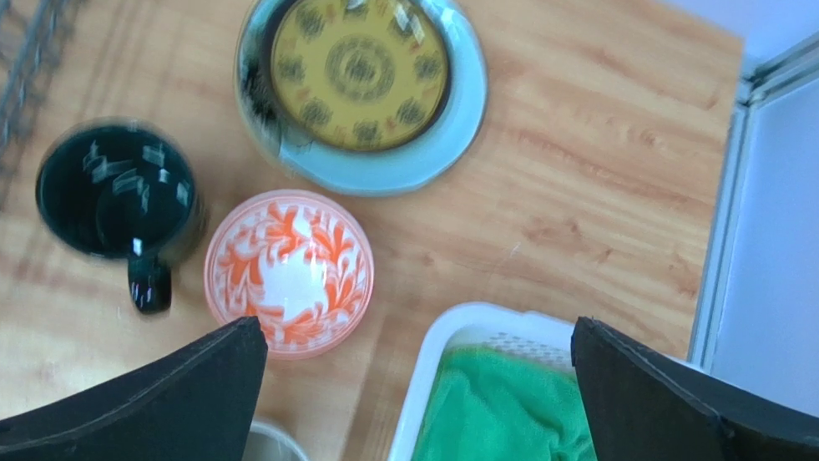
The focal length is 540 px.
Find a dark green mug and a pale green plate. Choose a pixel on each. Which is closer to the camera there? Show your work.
Dark green mug: pixel (117, 195), depth ~ 39.6 cm
Pale green plate: pixel (458, 113), depth ~ 43.7 cm
Compare the depths: 39.6 < 43.7
Closer: dark green mug
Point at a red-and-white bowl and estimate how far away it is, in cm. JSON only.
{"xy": [289, 271], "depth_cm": 41.3}
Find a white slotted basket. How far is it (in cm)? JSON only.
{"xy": [428, 372], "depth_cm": 33.5}
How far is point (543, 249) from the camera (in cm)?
48.0
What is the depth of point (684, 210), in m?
0.520
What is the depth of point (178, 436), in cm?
9.7
